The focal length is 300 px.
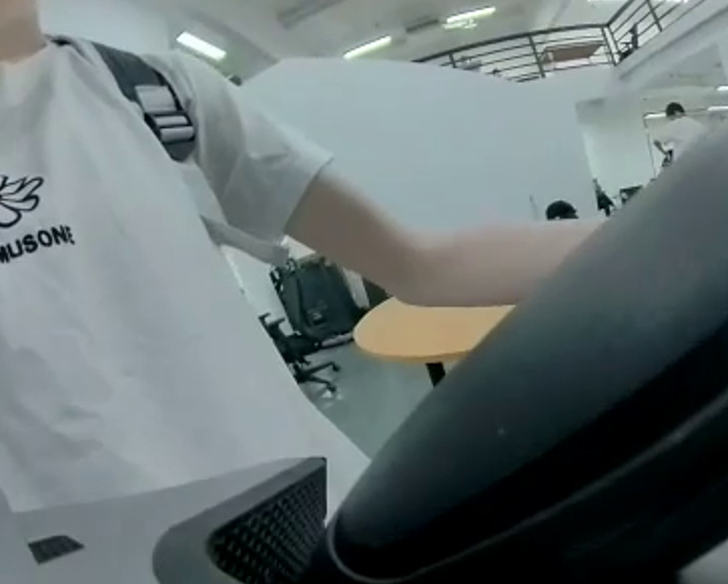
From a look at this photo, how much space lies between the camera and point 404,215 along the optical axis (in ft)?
11.569

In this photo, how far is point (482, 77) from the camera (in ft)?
10.005

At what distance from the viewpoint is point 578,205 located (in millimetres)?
3150

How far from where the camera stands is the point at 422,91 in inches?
124.86

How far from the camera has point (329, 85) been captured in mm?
3366

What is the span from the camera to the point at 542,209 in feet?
10.691

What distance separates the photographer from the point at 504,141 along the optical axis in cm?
314.6

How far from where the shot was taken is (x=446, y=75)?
3.101m

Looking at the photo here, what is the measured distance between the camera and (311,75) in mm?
3410

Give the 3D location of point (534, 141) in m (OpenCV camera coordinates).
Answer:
(1.958, -1.840, 3.089)
